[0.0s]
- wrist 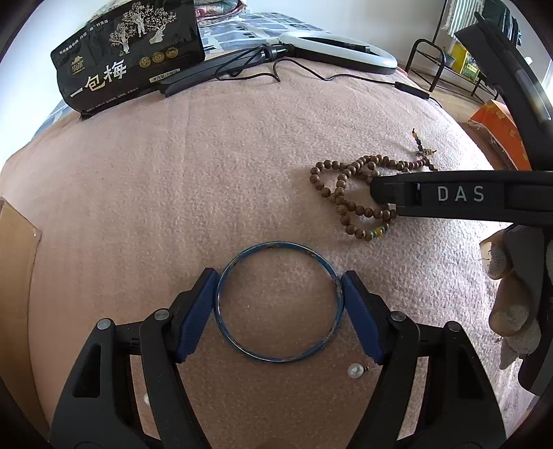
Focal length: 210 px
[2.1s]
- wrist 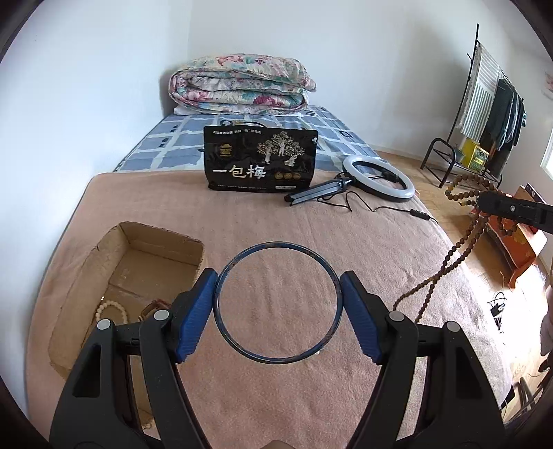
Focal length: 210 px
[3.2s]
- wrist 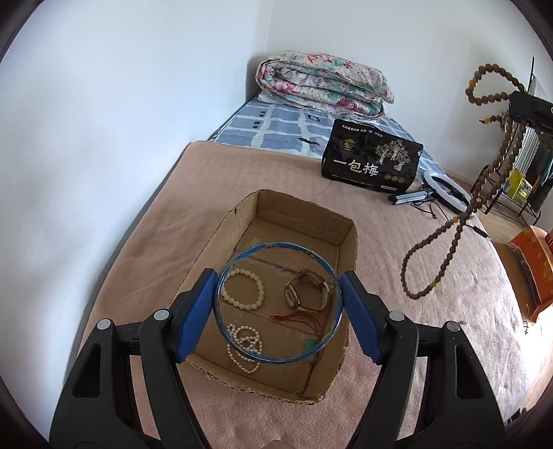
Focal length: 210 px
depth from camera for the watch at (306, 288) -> 28.4 cm
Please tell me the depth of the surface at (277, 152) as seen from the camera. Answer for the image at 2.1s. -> 43.1 cm
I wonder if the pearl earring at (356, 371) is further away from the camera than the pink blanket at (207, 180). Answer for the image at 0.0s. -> no
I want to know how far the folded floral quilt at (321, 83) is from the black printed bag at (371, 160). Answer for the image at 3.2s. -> 72.9 cm
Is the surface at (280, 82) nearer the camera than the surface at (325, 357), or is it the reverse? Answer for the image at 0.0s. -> the surface at (325, 357)
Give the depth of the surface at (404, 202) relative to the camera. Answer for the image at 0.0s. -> 10.3 cm
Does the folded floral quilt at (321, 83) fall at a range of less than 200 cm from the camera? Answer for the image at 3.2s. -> yes
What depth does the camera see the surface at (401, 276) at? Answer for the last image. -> 31.6 cm
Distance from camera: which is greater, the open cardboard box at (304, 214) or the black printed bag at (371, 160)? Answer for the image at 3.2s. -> the black printed bag
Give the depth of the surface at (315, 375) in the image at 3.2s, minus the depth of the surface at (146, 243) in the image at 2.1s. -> -11.7 cm
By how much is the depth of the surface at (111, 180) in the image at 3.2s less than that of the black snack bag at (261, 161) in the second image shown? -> 18.0 cm
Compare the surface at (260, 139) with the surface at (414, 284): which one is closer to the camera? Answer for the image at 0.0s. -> the surface at (414, 284)
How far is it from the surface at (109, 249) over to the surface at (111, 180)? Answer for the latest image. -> 11.3 cm
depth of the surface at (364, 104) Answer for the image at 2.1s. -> 149.1 cm
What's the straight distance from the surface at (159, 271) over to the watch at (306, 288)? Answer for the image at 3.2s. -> 21.2 cm
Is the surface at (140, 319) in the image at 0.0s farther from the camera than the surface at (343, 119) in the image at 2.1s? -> no
